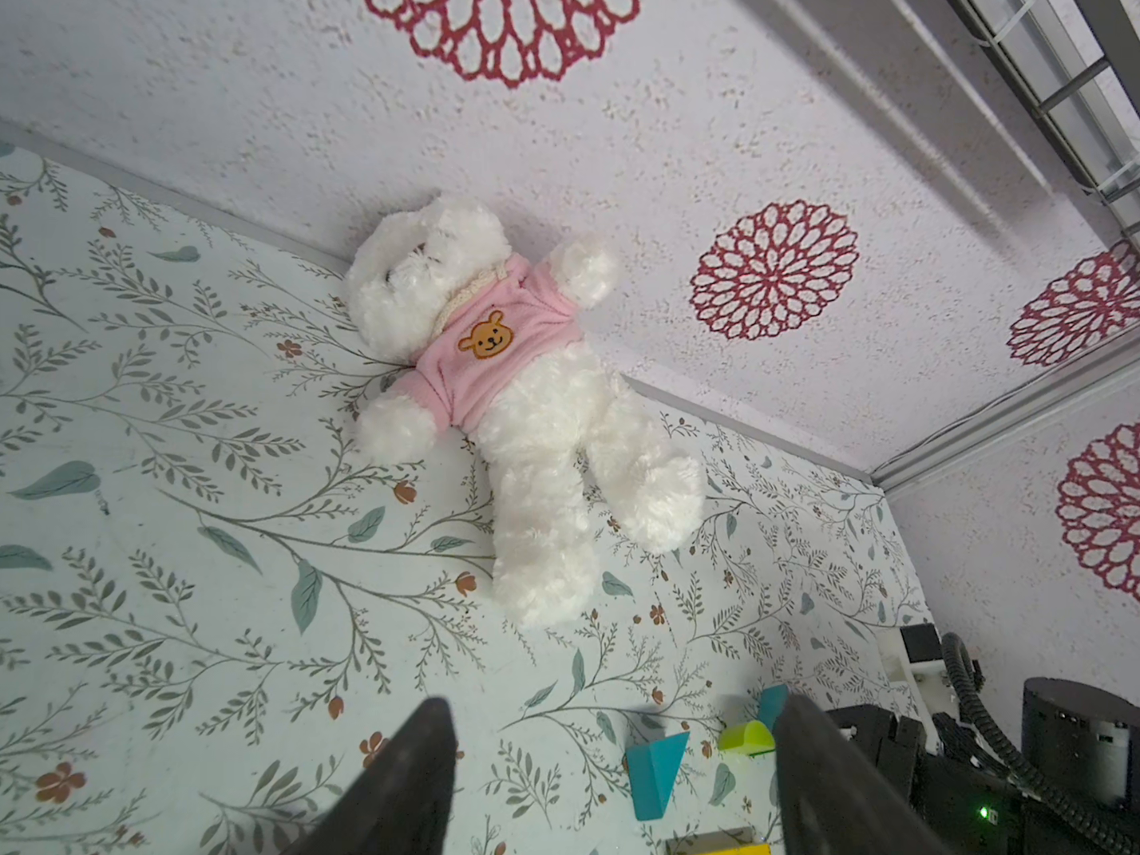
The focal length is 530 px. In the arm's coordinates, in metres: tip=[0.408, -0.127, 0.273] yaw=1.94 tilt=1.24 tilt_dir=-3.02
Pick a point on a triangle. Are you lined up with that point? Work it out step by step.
Triangle: pixel (653, 757)
Spot straight below the gripper: (315, 832)
Gap right in the image ≈ 0.189 m
Gap up in the image ≈ 0.044 m
Image right, in the arm's axes = (cos(yaw), sin(yaw)) = (cos(1.94), sin(1.94)) = (-0.361, 0.933)
Image up, in the arm's axes = (-sin(yaw), cos(yaw)) = (-0.933, -0.361)
Move = gap right × image right + gap up × image up = 0.189 × (-0.361, 0.933) + 0.044 × (-0.933, -0.361) = (-0.109, 0.160) m
New position = tip + move = (0.408, -0.127) + (-0.109, 0.160) = (0.299, 0.033) m
Distance to move = √((-0.109)² + 0.160²) = 0.194 m
Lined up (within 0.02 m)? 0.194 ≥ 0.02, so no
